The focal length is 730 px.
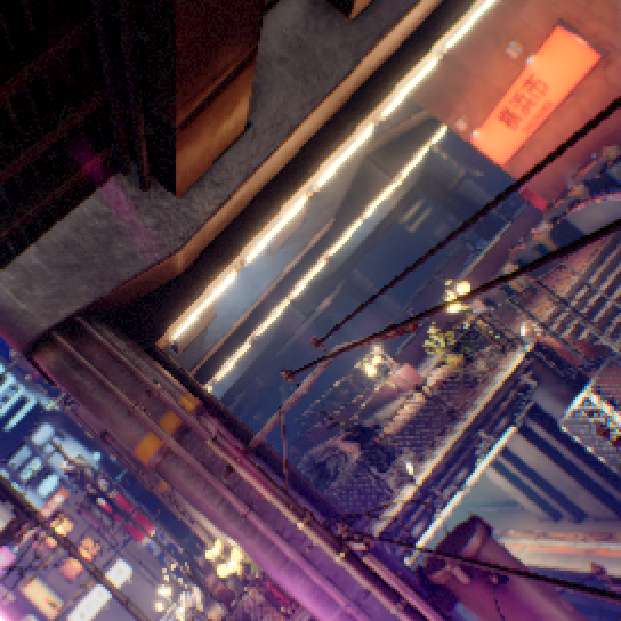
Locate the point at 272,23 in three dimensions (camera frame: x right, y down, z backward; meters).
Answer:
(-0.93, -6.00, -15.78)

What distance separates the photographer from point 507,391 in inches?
843

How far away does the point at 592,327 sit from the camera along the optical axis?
56.0ft

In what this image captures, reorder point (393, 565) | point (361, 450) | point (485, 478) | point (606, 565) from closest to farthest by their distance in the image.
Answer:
point (393, 565), point (361, 450), point (606, 565), point (485, 478)

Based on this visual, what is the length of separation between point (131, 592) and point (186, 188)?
49.6 meters

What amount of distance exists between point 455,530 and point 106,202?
9071 millimetres

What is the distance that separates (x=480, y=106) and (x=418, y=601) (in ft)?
73.9

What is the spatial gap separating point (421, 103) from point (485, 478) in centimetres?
1501

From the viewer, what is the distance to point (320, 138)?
16843mm

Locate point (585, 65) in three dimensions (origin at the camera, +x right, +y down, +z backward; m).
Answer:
(7.68, -7.06, -23.36)

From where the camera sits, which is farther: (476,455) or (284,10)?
(476,455)

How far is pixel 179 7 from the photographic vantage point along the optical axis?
9325 mm

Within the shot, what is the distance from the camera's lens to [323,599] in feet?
43.7

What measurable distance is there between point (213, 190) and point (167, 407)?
4381mm

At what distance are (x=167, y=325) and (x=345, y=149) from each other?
19.9ft

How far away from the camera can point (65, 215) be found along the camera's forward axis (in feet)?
48.4

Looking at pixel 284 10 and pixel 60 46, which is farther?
pixel 284 10

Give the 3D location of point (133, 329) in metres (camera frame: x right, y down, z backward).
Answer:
(-3.77, 0.42, -14.85)

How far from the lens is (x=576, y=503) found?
2433cm

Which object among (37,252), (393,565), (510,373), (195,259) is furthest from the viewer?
(510,373)

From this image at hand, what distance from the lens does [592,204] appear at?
68.7ft

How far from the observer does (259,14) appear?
11722 mm
